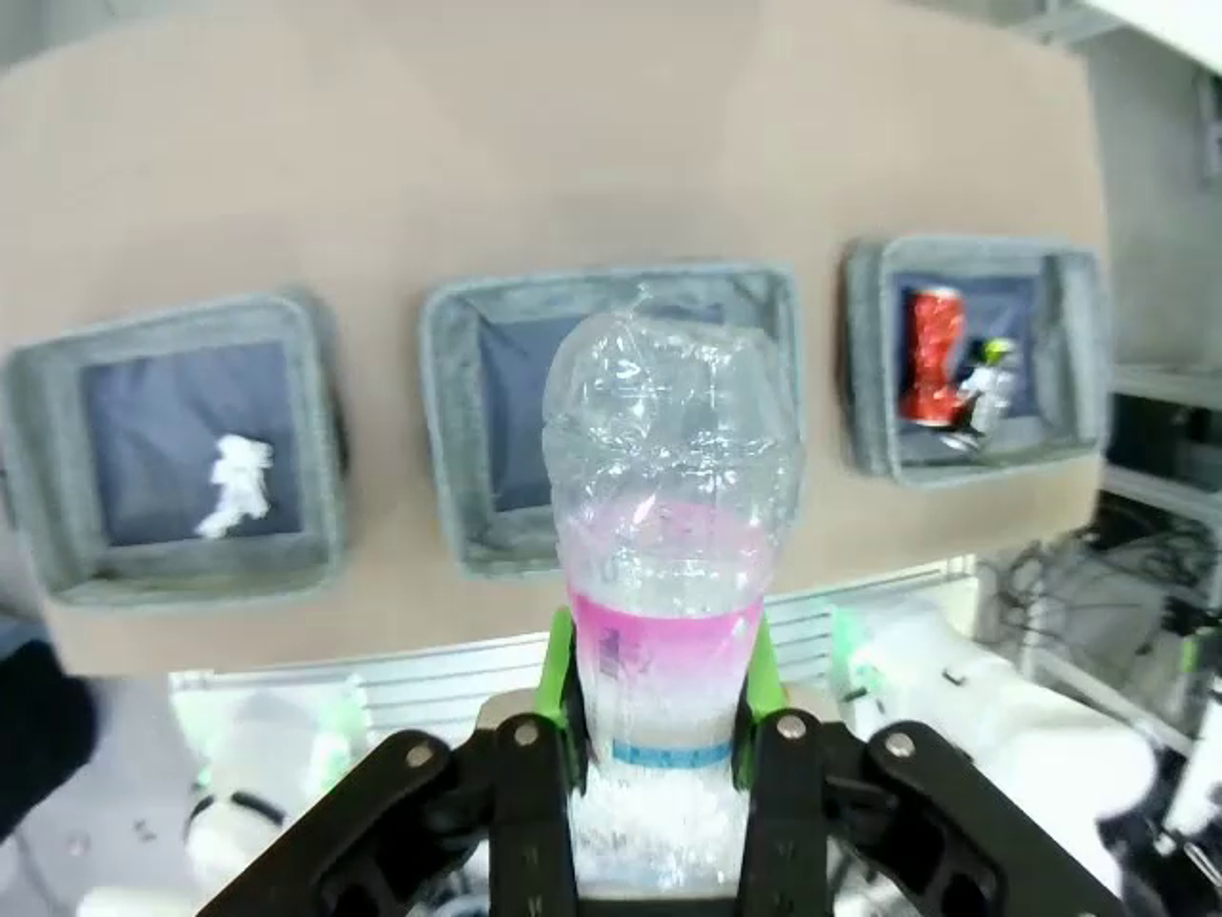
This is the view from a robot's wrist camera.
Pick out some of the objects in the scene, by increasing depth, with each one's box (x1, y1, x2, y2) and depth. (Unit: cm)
1. gray fabric bin: [0, 292, 346, 609], 48.2 cm
2. crumpled white tissue: [195, 434, 273, 539], 49.7 cm
3. gray fabric bin: [420, 264, 802, 577], 54.1 cm
4. red soda can: [899, 287, 966, 428], 58.3 cm
5. gray fabric bin: [846, 235, 1111, 487], 62.7 cm

